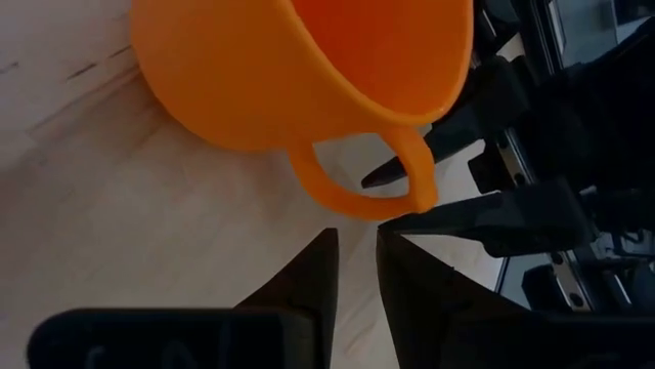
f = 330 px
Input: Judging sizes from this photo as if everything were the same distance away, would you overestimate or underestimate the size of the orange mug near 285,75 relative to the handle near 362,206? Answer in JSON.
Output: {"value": "overestimate"}
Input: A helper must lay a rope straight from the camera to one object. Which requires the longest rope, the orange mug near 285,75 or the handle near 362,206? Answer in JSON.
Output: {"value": "the handle"}
